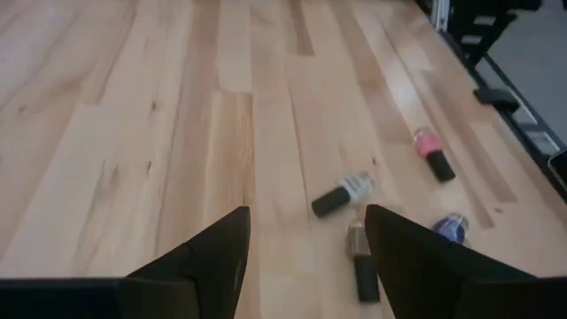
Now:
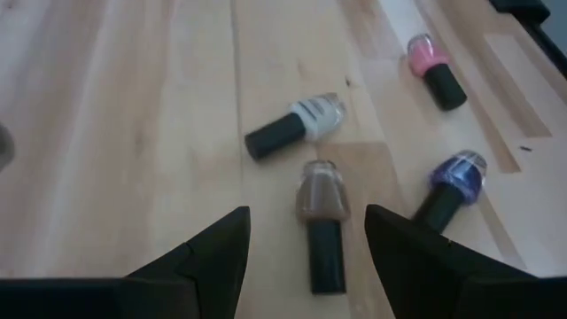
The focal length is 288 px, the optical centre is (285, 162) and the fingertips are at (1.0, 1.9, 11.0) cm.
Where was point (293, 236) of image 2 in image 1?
[345, 269]
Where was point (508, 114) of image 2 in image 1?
[487, 184]
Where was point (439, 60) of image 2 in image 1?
[436, 147]
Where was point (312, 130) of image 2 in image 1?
[353, 198]
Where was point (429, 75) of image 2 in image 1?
[429, 157]
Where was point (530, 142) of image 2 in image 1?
[502, 205]
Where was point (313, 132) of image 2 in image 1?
[354, 199]
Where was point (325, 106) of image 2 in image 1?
[361, 181]
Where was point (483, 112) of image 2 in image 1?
[468, 183]
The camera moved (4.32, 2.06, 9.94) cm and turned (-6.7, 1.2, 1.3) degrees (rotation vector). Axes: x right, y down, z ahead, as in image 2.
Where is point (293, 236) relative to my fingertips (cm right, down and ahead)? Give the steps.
Match in image 1: (345, 269)
Lens distortion: small
Without the rotation = (345, 269) rotated by (6.7, -1.2, -1.3) degrees = (339, 231)
Parallax in x = 339 - 293 = 46 px
Pixels from centre = 339 - 285 = 54 px
Depth = (focal length × move right - pixels from centre × move ahead) / parallax = (288 × 4.32 - 54 × 9.94) / 46 = (1244.16 - 536.76) / 46 = 707.4 / 46 = 15.4 cm
Right of the camera = (x - centre x) × depth / focal length = (293 - 285) × 15.4 / 288 = 0.4 cm
Down from the camera = (y - centre y) × depth / focal length = (236 - 162) × 15.4 / 288 = 4.0 cm
From the fingertips = (right, down, depth) - fingertips = (0.4, 4.0, 15.4) - (1.0, 1.9, 11.0) = (-0.6, 2.1, 4.4) cm
If I closed now, would that point be between the fingertips? no
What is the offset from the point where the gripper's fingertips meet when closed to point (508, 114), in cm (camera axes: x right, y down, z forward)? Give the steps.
Match in image 1: (487, 184)
Lens distortion: small
Without the rotation = (487, 184) rotated by (6.7, -1.2, -1.3) degrees = (478, 146)
Parallax in y = 146 - 114 = 32 px
Pixels from centre = 146 - 162 = -16 px
Depth = (focal length × move down - pixels from centre × move ahead) / parallax = (288 × 2.06 - (-16) × 9.94) / 32 = (593.28 - (-159.04)) / 32 = 752.32 / 32 = 23.5 cm
Right of the camera ≈ 18.5 cm
Down from the camera ≈ -3.9 cm
From the fingertips = (right, down, depth) - fingertips = (18.5, -3.9, 23.5) - (1.0, 1.9, 11.0) = (17.5, -5.8, 12.5) cm
If I closed now, would that point be between the fingertips? no
